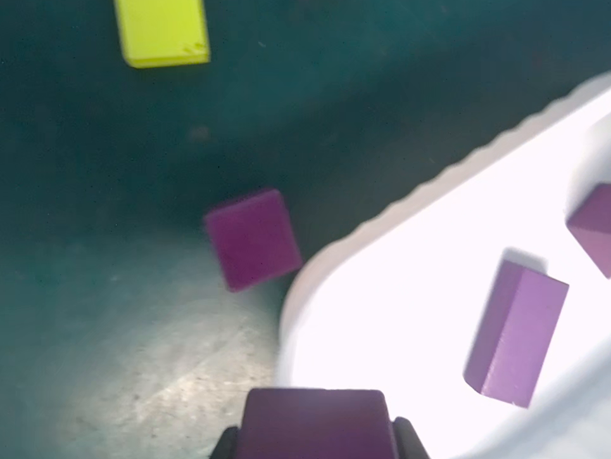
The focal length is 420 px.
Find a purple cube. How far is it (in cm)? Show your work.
Location: (249, 230)
Opposite edges: (238, 198), (268, 279)
Apparent span = sqrt((268 - 238)^2 + (279 - 198)^2) = 86 px
Physical span ≈ 3.0 cm
Distance = focal length * physical span / apparent span = 420 * 3.0 / 86 = 14.7 cm
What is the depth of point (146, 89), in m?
0.172
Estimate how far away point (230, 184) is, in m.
0.182
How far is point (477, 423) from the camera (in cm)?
21.7
